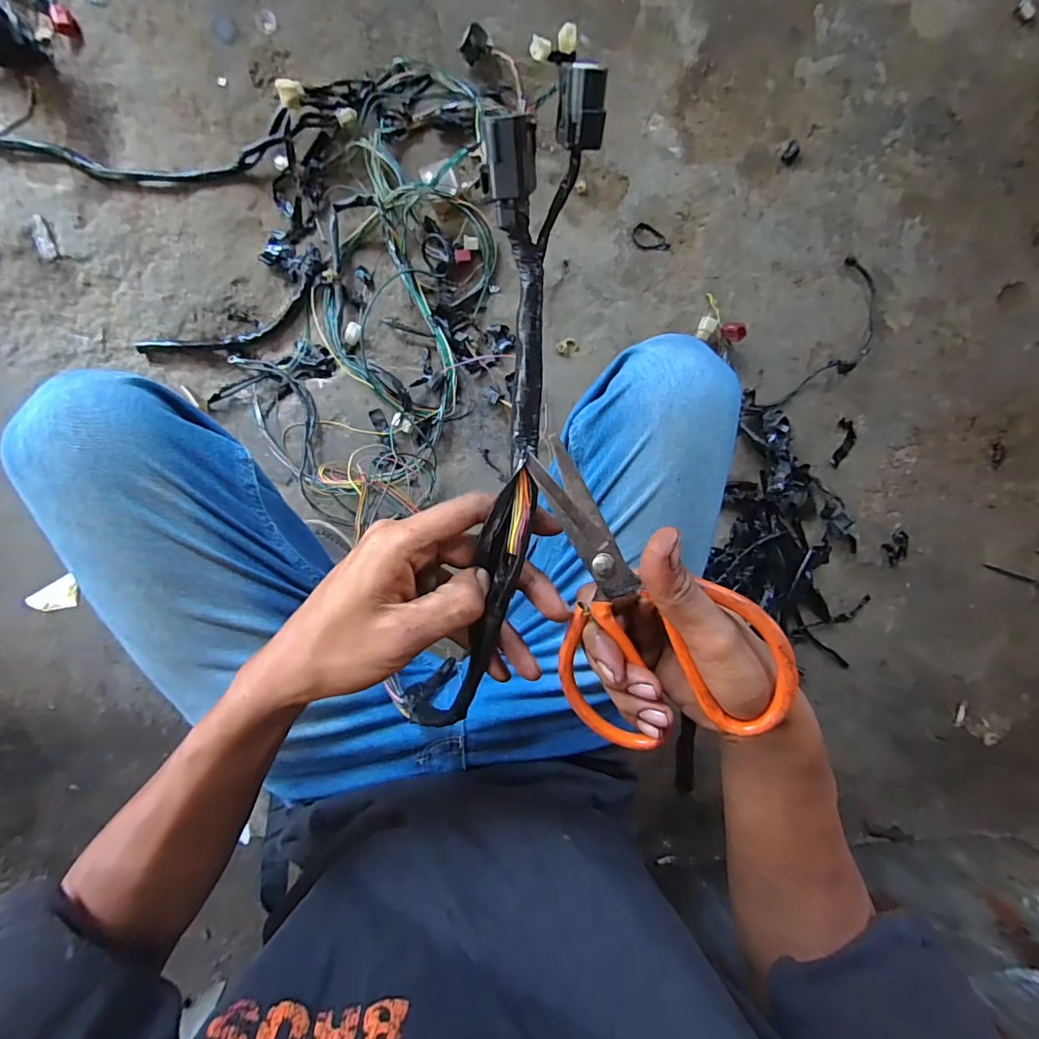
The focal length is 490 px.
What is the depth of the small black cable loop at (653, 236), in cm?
70.1
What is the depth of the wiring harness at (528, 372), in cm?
24.8
